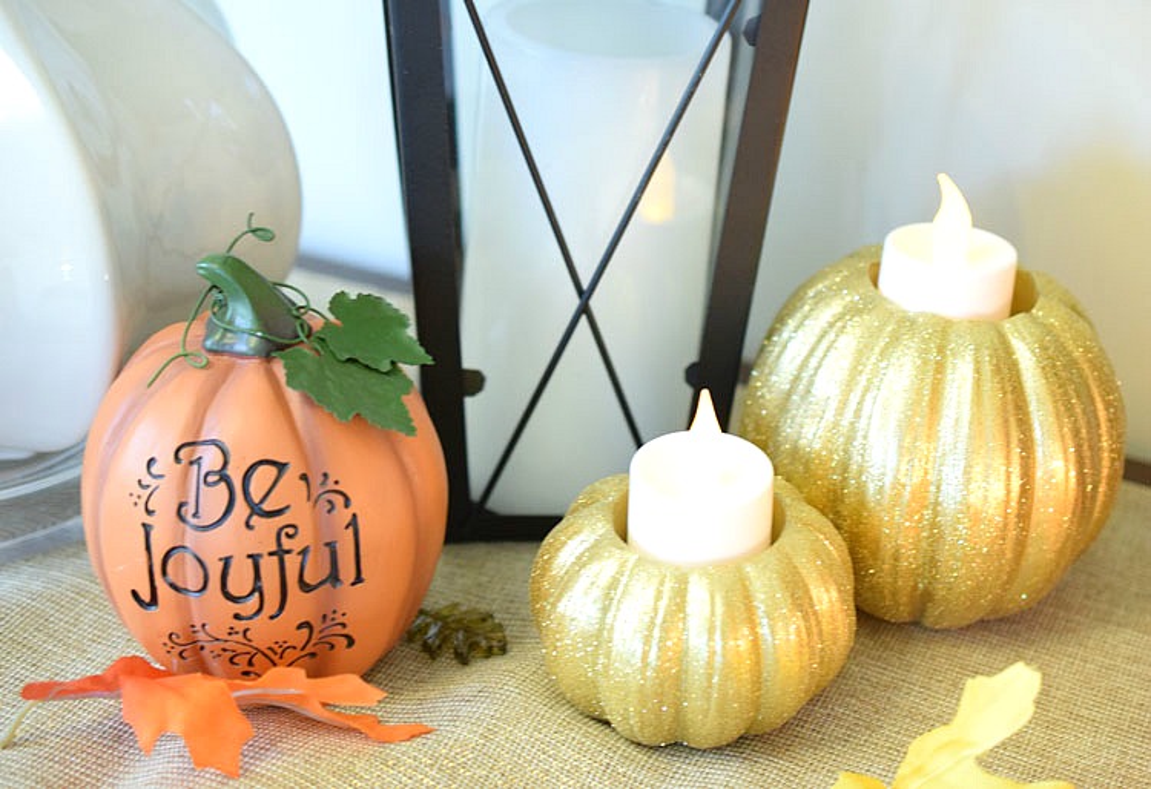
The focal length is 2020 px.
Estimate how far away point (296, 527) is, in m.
0.53
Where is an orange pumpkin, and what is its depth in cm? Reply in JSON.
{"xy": [257, 516], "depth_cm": 52.3}
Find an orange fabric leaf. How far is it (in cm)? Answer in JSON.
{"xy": [221, 706], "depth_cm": 52.7}
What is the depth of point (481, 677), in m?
0.57
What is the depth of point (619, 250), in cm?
59.5
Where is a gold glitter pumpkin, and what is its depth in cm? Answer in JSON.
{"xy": [943, 441], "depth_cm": 55.7}
